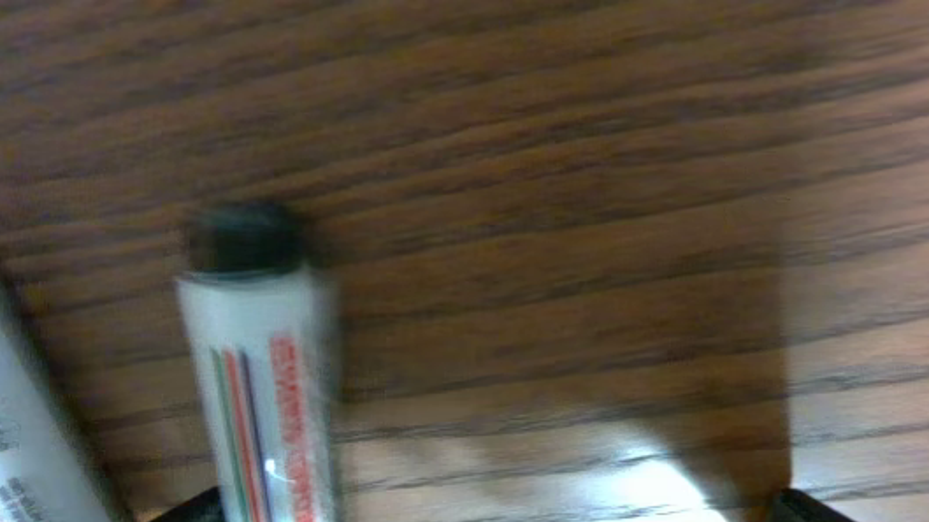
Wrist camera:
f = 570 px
> Report the black cap at 243,234's offset above or below the gripper's aim line in the end effector's frame. (in cm)
up: 5
> Compared with the jaws, is the black cap at 243,234 on the left or the right?
left
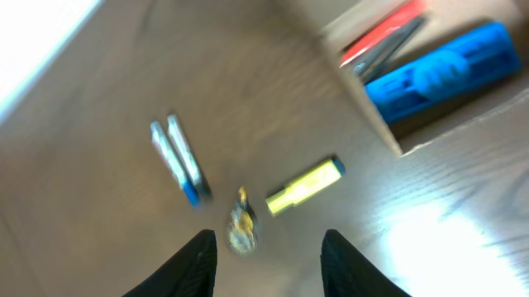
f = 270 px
> Compared with the jaws, is the blue-capped pen at 160,141 on the left or the right?
left
